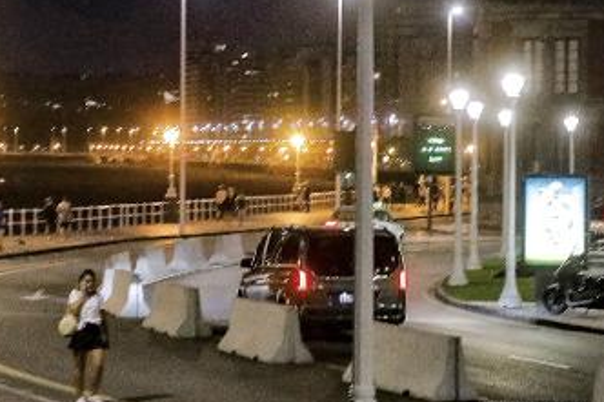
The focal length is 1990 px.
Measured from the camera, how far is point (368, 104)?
577 inches

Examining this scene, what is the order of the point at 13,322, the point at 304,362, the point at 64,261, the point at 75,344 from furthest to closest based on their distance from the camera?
the point at 64,261, the point at 13,322, the point at 304,362, the point at 75,344

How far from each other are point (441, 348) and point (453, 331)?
1030cm

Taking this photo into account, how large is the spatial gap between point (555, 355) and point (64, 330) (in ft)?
35.3

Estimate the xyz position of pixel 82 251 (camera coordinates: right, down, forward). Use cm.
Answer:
(-720, 167, 6522)

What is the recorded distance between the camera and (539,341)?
114 feet

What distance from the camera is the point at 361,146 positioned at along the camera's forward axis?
47.7 ft

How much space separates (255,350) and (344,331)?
11.3 ft

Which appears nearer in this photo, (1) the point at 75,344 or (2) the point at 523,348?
(1) the point at 75,344

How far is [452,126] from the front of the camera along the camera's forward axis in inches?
2691

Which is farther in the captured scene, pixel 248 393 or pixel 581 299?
pixel 581 299

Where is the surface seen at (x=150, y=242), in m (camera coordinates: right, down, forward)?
(-5.46, 1.50, 71.42)

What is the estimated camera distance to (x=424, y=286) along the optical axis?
162ft

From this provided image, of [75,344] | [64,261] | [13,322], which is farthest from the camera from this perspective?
[64,261]

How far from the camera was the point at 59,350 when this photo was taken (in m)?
32.1

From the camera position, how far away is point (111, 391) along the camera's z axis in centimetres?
2634

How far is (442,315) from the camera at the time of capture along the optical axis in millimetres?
40310

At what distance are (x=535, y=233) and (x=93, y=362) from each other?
21.0 meters

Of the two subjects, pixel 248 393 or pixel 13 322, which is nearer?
pixel 248 393

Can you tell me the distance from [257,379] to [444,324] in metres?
10.4

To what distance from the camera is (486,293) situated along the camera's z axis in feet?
151

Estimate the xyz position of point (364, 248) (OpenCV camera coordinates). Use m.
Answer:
(0.45, 0.34, 14.33)

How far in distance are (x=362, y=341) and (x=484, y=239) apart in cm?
6373
